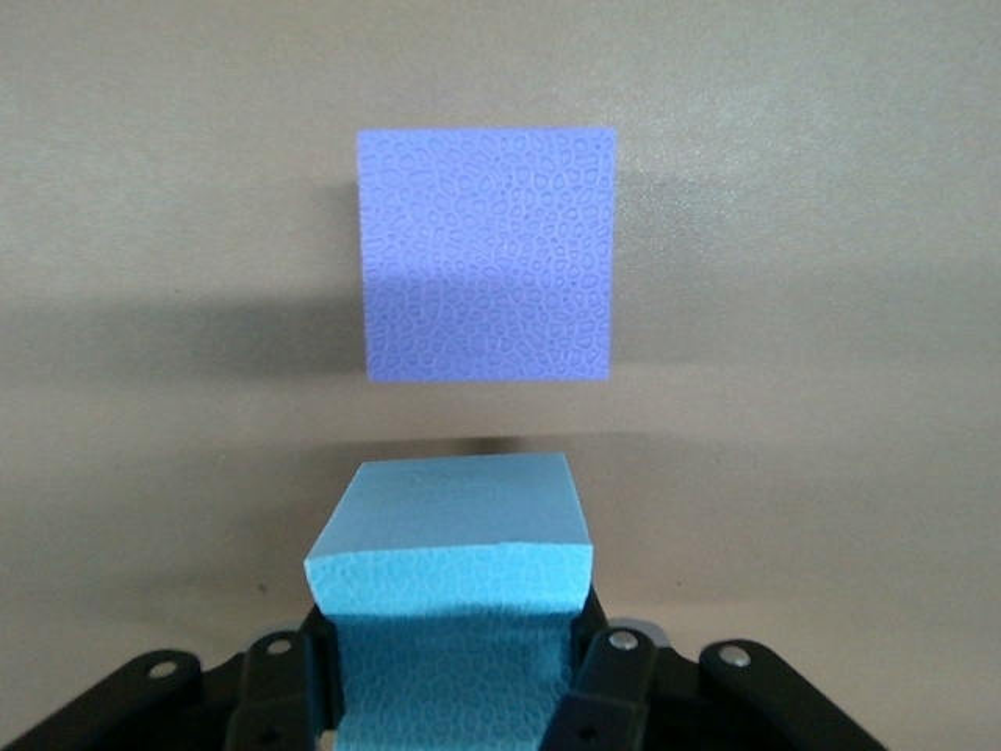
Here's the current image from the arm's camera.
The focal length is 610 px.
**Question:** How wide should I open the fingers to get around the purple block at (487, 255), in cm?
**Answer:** Around 5.5 cm across.

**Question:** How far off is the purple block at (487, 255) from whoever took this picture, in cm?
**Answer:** Around 13.3 cm.

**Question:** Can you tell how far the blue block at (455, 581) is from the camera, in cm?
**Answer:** Roughly 12.9 cm from the viewpoint.

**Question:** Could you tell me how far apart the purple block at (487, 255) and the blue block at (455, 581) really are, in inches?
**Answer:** I get 2.8 in.

